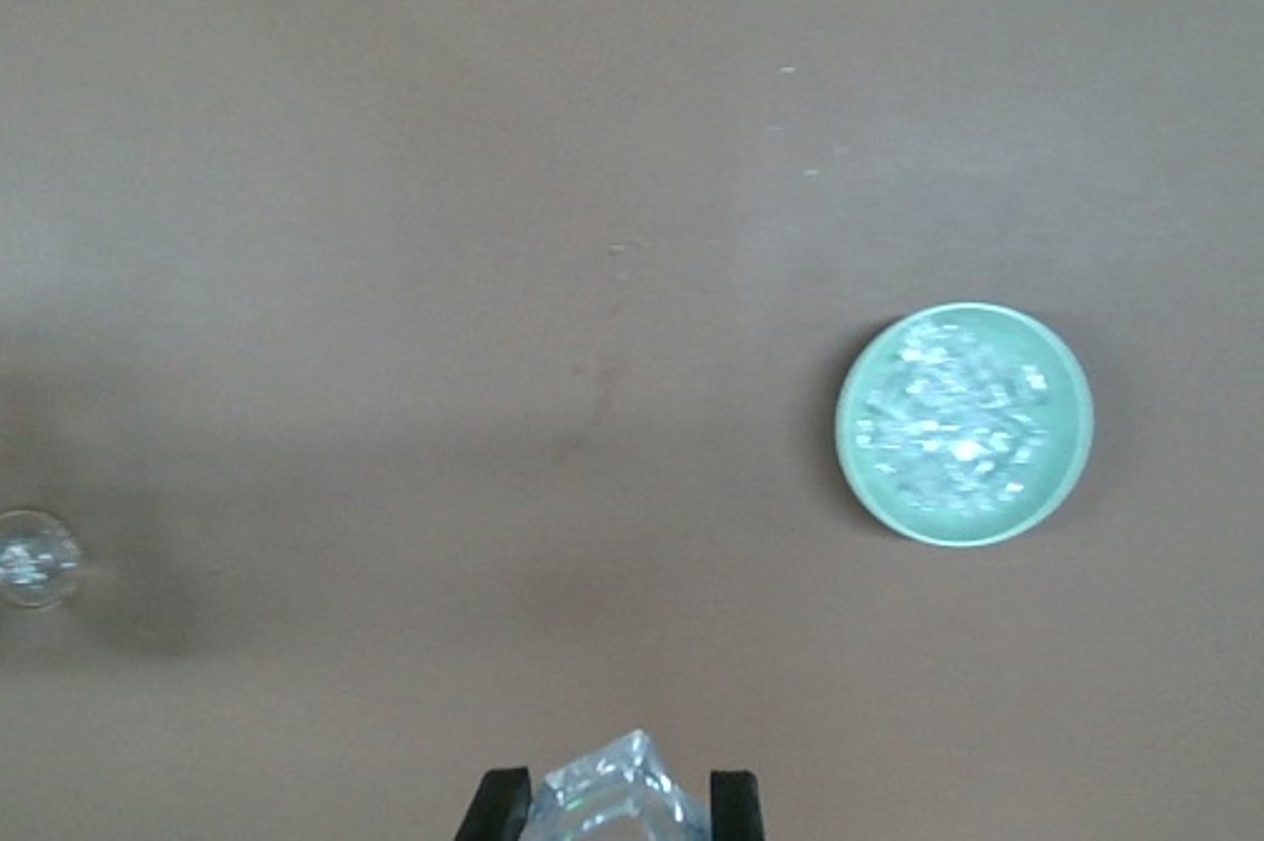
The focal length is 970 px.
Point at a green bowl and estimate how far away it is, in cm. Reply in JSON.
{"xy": [967, 404], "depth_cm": 55.5}
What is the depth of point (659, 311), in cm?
58.5
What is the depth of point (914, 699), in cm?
61.2
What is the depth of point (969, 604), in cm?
59.8
